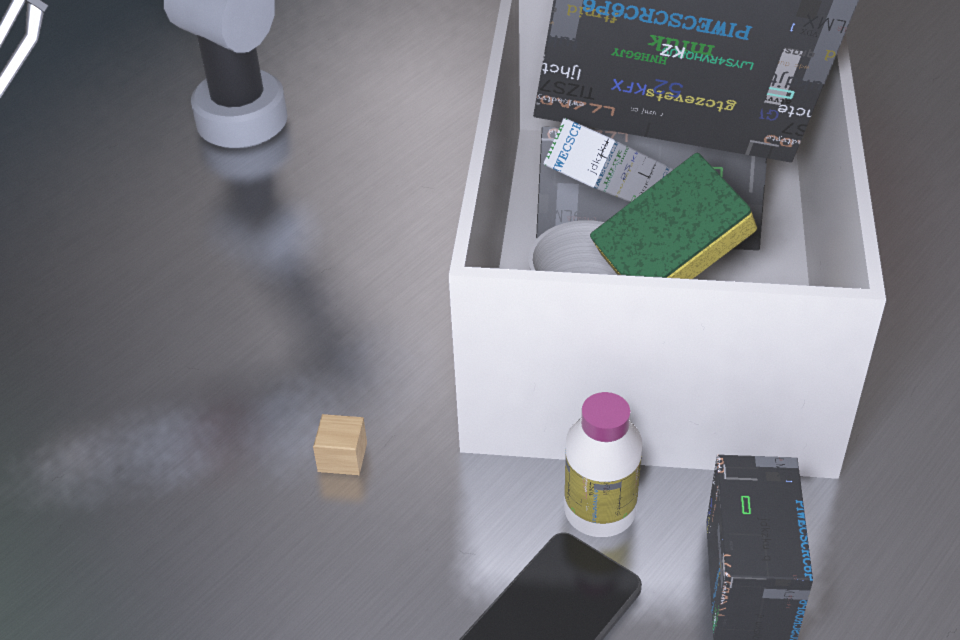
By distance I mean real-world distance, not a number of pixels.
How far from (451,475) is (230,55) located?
1.451 ft

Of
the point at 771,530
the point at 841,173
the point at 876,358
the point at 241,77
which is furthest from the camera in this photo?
the point at 241,77

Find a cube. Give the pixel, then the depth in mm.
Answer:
(340, 444), 885 mm

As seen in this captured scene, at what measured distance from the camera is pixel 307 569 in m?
0.850

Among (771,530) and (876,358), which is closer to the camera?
(771,530)

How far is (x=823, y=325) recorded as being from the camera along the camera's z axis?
2.590ft

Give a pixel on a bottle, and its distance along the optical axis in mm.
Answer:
(602, 467), 811 mm

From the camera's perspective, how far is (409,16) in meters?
1.315

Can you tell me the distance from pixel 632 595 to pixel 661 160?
359 mm

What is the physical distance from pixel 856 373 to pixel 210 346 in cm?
47.6

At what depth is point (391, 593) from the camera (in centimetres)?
83.5

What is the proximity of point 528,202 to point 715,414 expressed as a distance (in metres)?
0.313

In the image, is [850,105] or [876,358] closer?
[850,105]

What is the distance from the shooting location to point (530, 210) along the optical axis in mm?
1093

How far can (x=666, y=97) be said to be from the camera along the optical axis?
92.4 centimetres

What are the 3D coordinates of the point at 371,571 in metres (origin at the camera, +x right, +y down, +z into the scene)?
(-0.070, 0.163, 0.847)

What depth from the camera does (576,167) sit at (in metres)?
0.908

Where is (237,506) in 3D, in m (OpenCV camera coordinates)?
(-0.165, 0.127, 0.888)

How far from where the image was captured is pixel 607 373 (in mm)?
841
